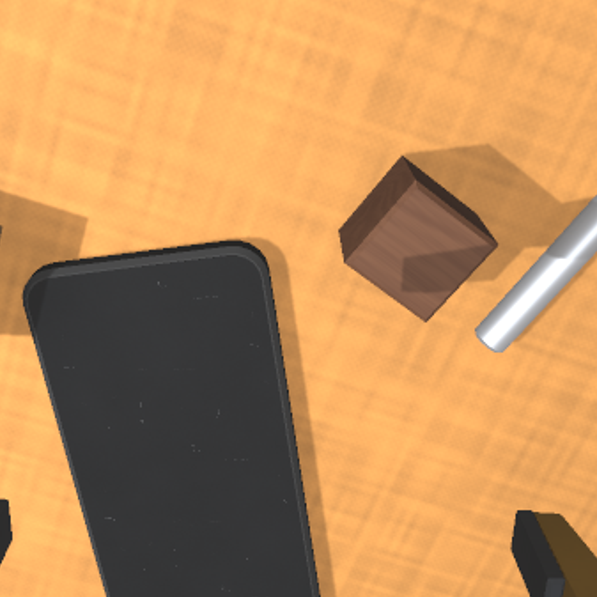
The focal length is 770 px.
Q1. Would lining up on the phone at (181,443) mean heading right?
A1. No.

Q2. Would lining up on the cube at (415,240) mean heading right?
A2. Yes.

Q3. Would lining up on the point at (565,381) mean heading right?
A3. Yes.

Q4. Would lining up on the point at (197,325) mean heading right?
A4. No.

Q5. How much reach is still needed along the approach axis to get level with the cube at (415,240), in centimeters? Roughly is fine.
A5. 8

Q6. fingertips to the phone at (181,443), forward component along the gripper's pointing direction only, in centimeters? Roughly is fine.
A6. 10

